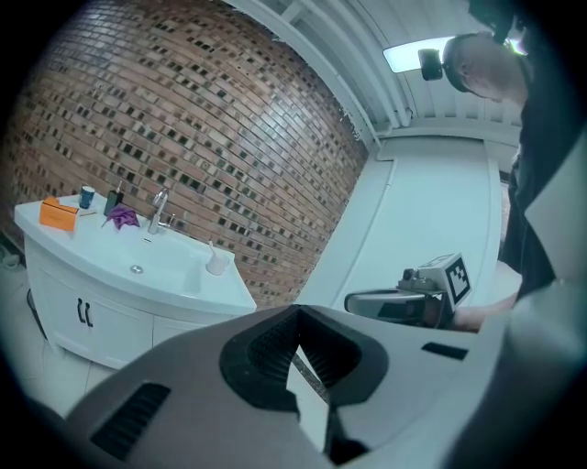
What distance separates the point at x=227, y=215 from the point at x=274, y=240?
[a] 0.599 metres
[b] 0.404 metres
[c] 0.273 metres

[b]

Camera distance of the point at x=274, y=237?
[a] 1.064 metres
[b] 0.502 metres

[a]

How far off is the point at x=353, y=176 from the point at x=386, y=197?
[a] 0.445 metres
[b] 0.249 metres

[a]

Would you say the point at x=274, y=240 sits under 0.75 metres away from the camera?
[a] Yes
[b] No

[b]

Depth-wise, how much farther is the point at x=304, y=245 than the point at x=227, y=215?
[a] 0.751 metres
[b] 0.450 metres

[b]

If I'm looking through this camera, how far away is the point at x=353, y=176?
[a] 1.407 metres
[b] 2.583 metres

[a]

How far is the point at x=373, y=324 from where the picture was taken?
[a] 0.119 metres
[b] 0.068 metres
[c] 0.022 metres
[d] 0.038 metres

[b]

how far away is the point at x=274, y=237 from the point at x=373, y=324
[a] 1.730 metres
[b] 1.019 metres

[b]

